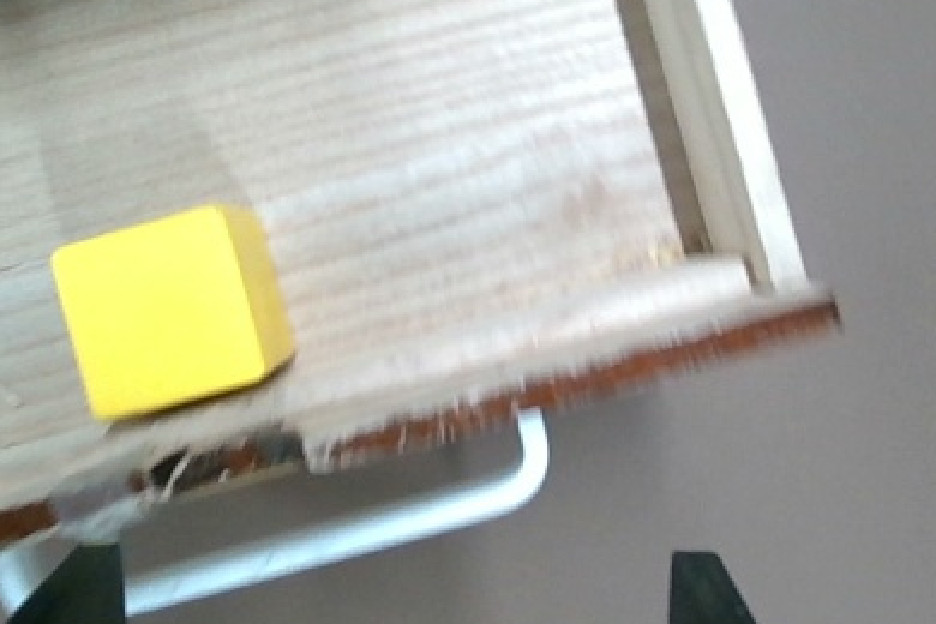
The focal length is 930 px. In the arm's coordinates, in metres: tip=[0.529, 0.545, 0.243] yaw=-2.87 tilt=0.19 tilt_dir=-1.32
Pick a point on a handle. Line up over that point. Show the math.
Handle: pixel (390, 522)
Spot straight below the gripper: (435, 413)
Gap right in the image ≈ -0.011 m
Gap up in the image ≈ -0.017 m
Image right, in the arm's axes = (cos(yaw), sin(yaw)) = (cos(-2.87), sin(-2.87)) = (-0.963, -0.268)
Image up, in the arm's axes = (-sin(yaw), cos(yaw)) = (0.268, -0.963)
Move = gap right * image right + gap up * image up = -0.011 * (-0.963, -0.268) + (-0.017) * (0.268, -0.963) = (0.006, 0.019) m
Goal = tip + move = (0.529, 0.545) + (0.006, 0.019) = (0.535, 0.564) m
Distance to move = sqrt(0.006^2 + 0.019^2) = 0.01992 m
Already lined up (within 0.02 m)? 0.01992 < 0.02, so yes
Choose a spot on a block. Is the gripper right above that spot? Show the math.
Block: pixel (169, 310)
Spot straight below the gripper: (435, 413)
Gap right in the image ≈ -0.068 m
Gap up in the image ≈ 0.047 m
Image right, in the arm's axes = (cos(yaw), sin(yaw)) = (cos(-2.87), sin(-2.87)) = (-0.963, -0.268)
Image up, in the arm's axes = (-sin(yaw), cos(yaw)) = (0.268, -0.963)
Move = gap right * image right + gap up * image up = -0.068 * (-0.963, -0.268) + 0.047 * (0.268, -0.963) = (0.078, -0.027) m
Goal = tip + move = (0.529, 0.545) + (0.078, -0.027) = (0.607, 0.518) m
Distance to move = sqrt(0.078^2 + (-0.027)^2) = 0.083 m
Lined up (within 0.02 m)? 0.083 >= 0.02, so no
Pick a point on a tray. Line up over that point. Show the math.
Tray: pixel (414, 90)
Spot straight below the gripper: (435, 413)
Gap right in the image ≈ -0.003 m
Gap up in the image ≈ 0.117 m
Image right, in the arm's axes = (cos(yaw), sin(yaw)) = (cos(-2.87), sin(-2.87)) = (-0.963, -0.268)
Image up, in the arm's axes = (-sin(yaw), cos(yaw)) = (0.268, -0.963)
Move = gap right * image right + gap up * image up = -0.003 * (-0.963, -0.268) + 0.117 * (0.268, -0.963) = (0.034, -0.112) m
Goal = tip + move = (0.529, 0.545) + (0.034, -0.112) = (0.563, 0.433) m
Distance to move = sqrt(0.034^2 + (-0.112)^2) = 0.117 m
Already lined up (within 0.02 m)? 0.117 >= 0.02, so no
